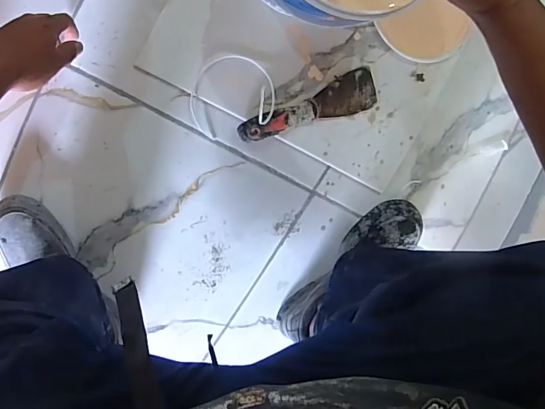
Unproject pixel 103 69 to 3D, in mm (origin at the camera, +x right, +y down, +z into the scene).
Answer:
(-218, -173, 551)

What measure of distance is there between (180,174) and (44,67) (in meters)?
0.261

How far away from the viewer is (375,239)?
678 mm

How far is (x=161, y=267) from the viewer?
0.667 metres

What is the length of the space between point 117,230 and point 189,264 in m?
0.119

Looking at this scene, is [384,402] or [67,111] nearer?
[384,402]

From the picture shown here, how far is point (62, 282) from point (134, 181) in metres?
0.189

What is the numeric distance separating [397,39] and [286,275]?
390 mm

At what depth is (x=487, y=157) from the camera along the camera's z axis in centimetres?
72.8

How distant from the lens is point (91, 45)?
20.90 inches

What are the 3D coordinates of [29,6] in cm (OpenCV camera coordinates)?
(-31.2, -25.1, 49.6)

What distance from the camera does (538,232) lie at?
2.052 feet

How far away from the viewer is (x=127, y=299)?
401mm

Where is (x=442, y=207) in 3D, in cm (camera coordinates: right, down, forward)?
(28.6, 0.9, 74.4)

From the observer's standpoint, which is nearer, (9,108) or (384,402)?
(384,402)

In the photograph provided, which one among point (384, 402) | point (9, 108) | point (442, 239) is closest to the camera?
point (384, 402)

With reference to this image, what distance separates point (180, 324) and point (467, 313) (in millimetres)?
492

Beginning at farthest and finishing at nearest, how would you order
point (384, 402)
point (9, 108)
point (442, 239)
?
point (442, 239) > point (9, 108) > point (384, 402)

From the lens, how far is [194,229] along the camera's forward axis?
0.660 m

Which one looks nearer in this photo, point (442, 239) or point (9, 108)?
point (9, 108)

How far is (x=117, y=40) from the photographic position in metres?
0.539

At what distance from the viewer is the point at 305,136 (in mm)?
632

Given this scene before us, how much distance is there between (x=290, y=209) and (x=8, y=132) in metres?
0.417
